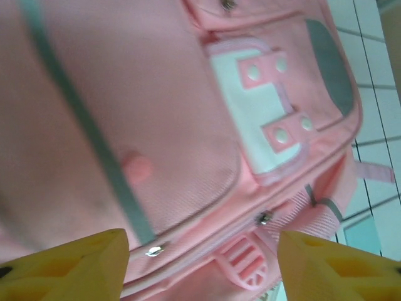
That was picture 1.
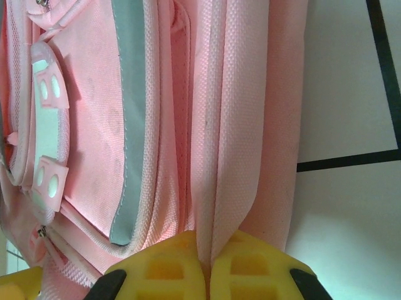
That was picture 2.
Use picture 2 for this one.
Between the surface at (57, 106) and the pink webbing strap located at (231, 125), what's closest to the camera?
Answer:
the pink webbing strap located at (231, 125)
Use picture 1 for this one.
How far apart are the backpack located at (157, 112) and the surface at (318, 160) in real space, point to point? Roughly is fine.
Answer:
about 17 centimetres
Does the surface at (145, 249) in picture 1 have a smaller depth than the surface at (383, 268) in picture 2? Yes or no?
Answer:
no
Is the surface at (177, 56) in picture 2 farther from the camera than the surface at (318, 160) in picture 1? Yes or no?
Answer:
no
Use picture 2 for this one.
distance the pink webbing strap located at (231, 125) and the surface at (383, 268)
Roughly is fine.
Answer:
about 8 centimetres
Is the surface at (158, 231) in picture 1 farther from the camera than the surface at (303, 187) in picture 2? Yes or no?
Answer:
yes
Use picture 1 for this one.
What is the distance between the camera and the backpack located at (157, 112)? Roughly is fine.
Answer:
about 16 centimetres
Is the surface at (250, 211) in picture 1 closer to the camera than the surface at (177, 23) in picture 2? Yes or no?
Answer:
no
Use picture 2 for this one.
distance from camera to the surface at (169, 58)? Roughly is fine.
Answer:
about 9 centimetres
